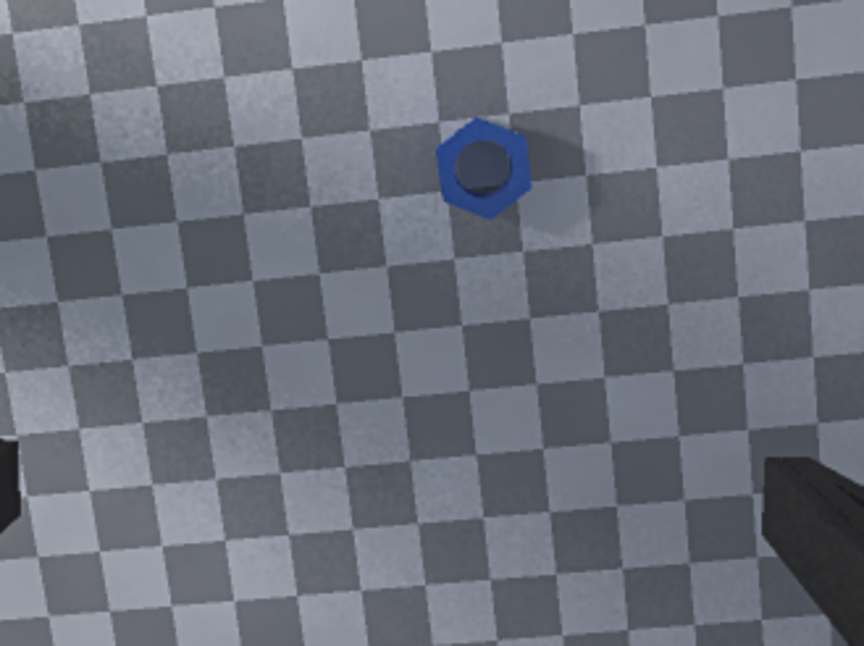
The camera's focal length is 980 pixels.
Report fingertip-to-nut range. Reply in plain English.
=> I estimate 22.8 cm.
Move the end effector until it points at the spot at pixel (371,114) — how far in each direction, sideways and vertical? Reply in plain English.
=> 1.8 cm left and 5.1 cm up, then it's aligned.
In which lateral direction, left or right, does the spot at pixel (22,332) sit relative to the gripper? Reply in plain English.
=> For the spot at pixel (22,332), it's left.
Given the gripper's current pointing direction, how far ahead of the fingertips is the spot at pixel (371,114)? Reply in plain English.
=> 24.2 cm ahead.
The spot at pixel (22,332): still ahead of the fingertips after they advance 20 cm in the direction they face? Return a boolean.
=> true
